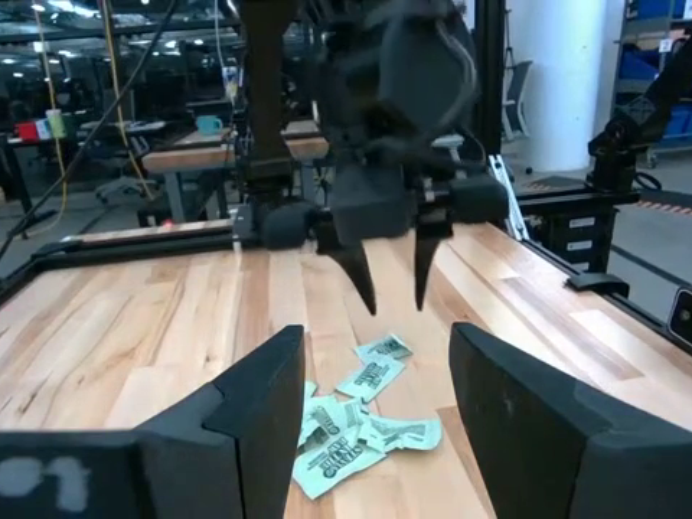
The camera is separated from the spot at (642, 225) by 3.2 meters.
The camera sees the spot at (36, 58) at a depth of 4.0 meters.
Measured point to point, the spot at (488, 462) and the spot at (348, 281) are 0.5 meters apart.
